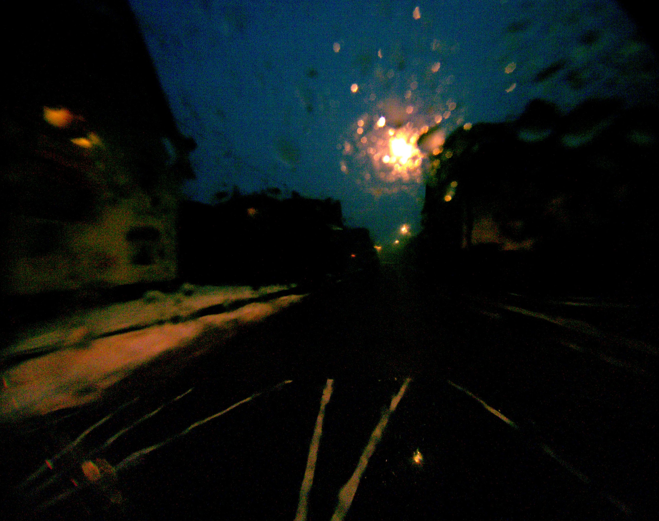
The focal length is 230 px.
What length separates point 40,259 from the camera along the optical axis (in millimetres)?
5208

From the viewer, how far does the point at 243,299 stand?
29.5 ft

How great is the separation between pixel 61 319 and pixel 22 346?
1.82 meters

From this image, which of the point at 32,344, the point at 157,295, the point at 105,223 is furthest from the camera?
the point at 157,295

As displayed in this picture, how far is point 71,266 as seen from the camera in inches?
231

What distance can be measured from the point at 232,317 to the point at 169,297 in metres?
5.36

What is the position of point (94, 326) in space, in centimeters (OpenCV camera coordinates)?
(-519, 138, 508)

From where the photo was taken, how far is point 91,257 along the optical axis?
21.0 feet

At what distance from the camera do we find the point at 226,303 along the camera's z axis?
8031 millimetres

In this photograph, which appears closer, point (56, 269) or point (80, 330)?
point (80, 330)

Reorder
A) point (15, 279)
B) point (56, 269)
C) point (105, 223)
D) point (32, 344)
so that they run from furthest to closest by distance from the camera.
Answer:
point (105, 223), point (56, 269), point (15, 279), point (32, 344)

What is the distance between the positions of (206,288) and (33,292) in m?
7.29

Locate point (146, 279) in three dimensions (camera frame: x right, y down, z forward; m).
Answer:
(-6.84, 0.60, 8.58)

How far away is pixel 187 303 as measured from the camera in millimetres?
7391

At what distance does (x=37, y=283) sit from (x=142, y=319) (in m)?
2.25

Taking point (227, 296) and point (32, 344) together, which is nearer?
point (32, 344)

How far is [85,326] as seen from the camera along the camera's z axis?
5.06 metres

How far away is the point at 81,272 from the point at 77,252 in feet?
1.71

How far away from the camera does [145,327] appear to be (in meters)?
5.26

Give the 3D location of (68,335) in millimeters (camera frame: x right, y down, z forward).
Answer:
(-5152, 1414, 4551)

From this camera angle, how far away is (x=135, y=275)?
8037 millimetres

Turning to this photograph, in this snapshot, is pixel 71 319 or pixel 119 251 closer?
pixel 71 319

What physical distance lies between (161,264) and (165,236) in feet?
3.92
